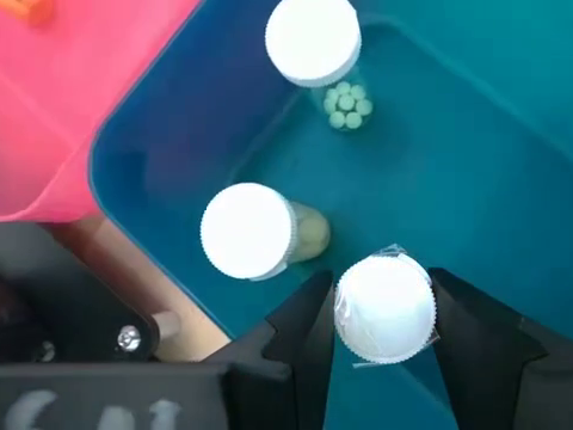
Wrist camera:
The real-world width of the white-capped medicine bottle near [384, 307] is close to 2.5 centimeters.
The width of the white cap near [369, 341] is 2.5 centimeters.
